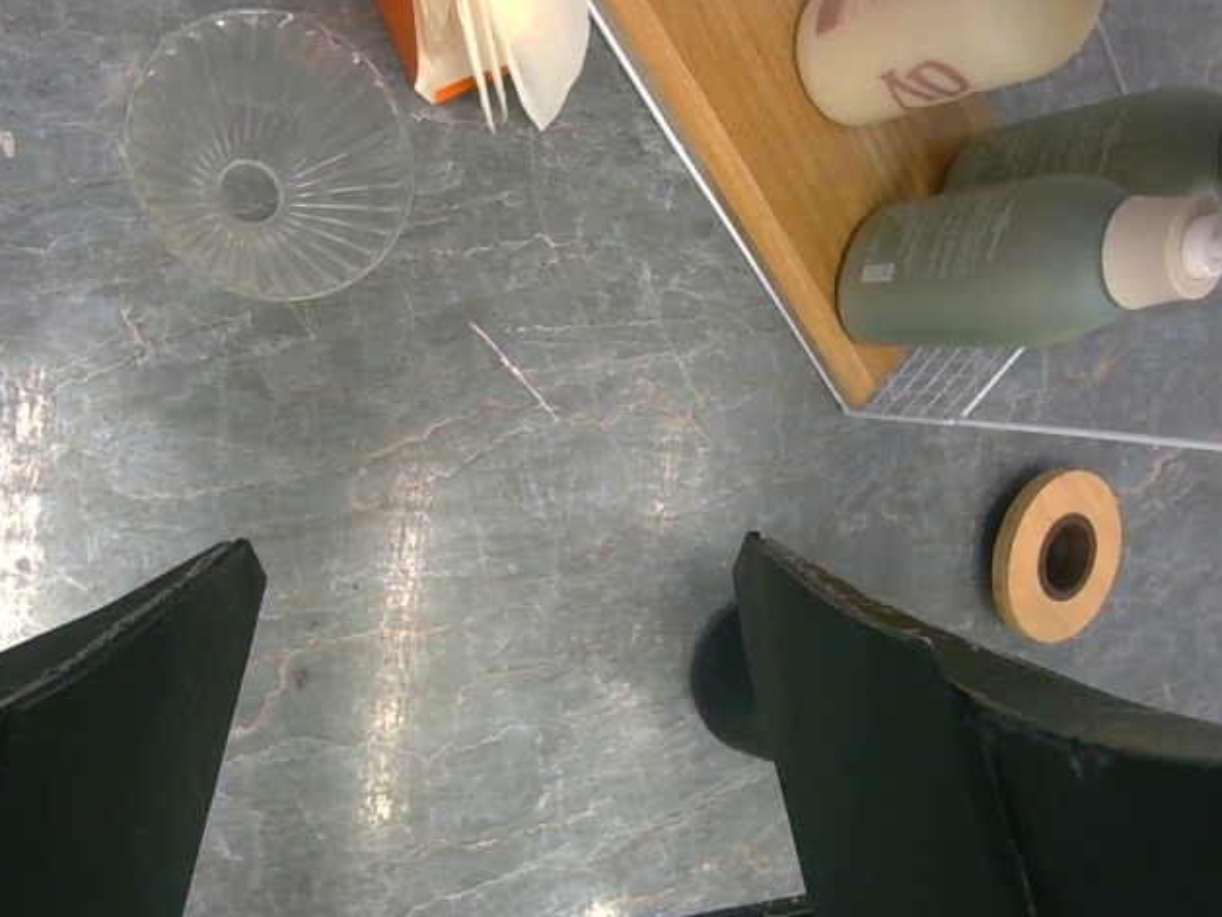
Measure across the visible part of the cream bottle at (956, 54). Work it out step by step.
Physical span ~ 12.3 cm
Edges: (798, 54), (1075, 54)
Span in the image = 1075 - 798 = 277 px
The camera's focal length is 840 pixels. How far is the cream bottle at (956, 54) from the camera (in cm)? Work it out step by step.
Distance = focal length * physical span / span in the image = 840 * 12.3 / 277 = 37.3 cm
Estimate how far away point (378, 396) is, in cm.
38.9
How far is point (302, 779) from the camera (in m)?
0.398
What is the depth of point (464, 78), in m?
0.377
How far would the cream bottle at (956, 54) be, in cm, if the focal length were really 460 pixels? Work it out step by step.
Distance = focal length * physical span / span in the image = 460 * 12.3 / 277 = 20.4 cm
